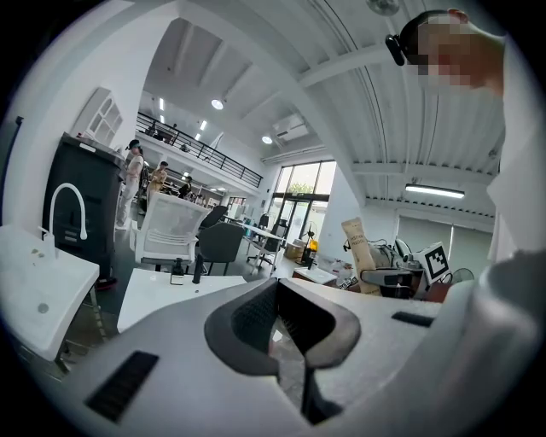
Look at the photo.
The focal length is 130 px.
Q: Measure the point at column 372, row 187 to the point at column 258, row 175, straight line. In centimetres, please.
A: around 548.6cm
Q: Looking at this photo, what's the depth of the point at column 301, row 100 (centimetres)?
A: around 110.2cm
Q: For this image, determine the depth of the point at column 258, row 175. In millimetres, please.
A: around 6867mm
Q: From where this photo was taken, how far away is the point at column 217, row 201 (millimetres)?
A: around 6648mm
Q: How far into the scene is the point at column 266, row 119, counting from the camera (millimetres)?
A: around 4722mm
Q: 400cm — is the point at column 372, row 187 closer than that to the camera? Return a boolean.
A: true
